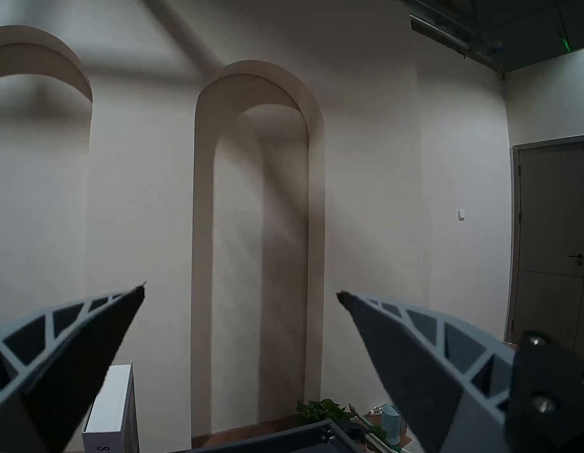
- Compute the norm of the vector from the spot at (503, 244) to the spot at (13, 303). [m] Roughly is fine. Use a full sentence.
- Between the spot at (503, 244) and the spot at (13, 303), the distance is 4.1 meters.
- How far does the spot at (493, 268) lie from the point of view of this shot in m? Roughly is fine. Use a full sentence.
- The picture puts the spot at (493, 268) at a depth of 3.1 meters.
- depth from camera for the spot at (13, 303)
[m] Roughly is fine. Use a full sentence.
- Looking through the camera, the spot at (13, 303) is about 1.2 meters away.
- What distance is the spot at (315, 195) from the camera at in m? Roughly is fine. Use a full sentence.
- From the lens, the spot at (315, 195) is about 2.0 meters away.
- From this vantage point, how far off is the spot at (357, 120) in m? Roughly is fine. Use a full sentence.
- The camera is separated from the spot at (357, 120) by 2.0 meters.
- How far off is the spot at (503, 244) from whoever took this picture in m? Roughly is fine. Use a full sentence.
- The spot at (503, 244) is at a depth of 3.2 meters.
